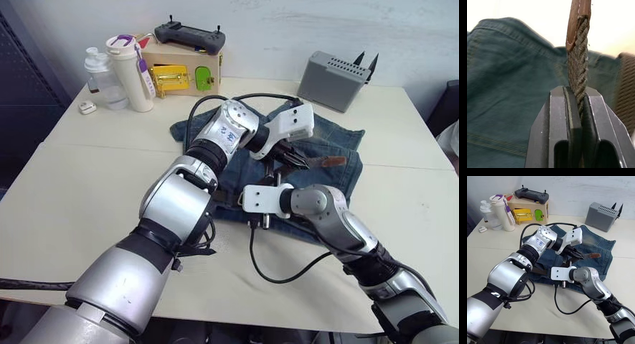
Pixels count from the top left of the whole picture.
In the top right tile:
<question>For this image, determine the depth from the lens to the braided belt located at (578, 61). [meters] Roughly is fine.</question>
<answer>0.08 m</answer>
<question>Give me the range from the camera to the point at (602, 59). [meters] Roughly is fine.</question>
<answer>0.26 m</answer>
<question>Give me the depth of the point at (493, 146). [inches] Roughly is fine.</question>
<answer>8 in</answer>
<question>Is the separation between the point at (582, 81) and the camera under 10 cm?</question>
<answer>Yes</answer>
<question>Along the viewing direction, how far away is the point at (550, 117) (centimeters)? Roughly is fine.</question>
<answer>6 cm</answer>
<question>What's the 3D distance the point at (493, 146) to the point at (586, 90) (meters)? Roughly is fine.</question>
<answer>0.18 m</answer>
